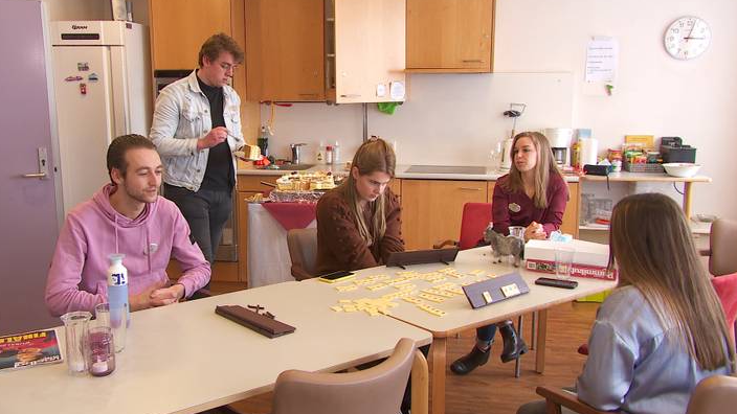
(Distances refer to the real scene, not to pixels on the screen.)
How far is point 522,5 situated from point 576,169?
130 centimetres

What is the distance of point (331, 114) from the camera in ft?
17.2

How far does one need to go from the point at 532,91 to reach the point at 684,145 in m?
1.15

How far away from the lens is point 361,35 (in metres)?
4.58

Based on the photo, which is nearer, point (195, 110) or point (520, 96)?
point (195, 110)

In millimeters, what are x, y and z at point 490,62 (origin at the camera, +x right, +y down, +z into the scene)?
(891, -1060, 4752)

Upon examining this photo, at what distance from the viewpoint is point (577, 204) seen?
4458 mm

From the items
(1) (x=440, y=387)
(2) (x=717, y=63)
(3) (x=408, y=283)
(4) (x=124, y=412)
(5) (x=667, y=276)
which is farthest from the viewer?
(2) (x=717, y=63)

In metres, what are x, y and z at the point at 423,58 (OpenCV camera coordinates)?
(0.41, -1.10, 4.79)

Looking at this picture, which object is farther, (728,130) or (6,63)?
(728,130)

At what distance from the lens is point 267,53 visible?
5.00 metres

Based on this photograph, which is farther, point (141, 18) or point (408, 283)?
point (141, 18)

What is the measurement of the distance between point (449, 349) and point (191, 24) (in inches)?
116

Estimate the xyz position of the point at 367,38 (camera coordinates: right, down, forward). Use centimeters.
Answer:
(0, -120, 461)

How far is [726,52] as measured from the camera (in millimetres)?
4701

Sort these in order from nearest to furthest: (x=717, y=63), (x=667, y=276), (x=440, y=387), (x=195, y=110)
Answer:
(x=667, y=276), (x=440, y=387), (x=195, y=110), (x=717, y=63)

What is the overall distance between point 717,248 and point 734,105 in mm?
2073

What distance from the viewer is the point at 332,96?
4.96 m

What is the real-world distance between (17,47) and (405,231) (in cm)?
272

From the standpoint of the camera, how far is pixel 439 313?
6.60 feet

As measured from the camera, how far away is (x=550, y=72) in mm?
4901

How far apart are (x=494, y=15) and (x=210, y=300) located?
3487 millimetres

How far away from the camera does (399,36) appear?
4.79 meters
